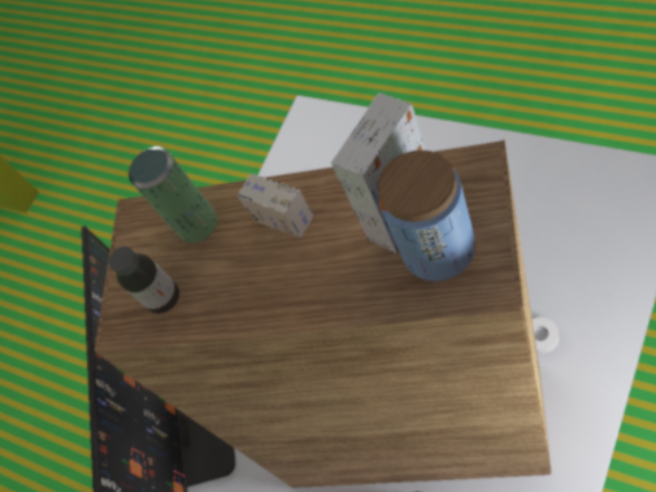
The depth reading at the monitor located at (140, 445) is 1.42 m.
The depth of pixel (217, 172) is 2.83 m.
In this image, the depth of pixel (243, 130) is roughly 2.89 m.
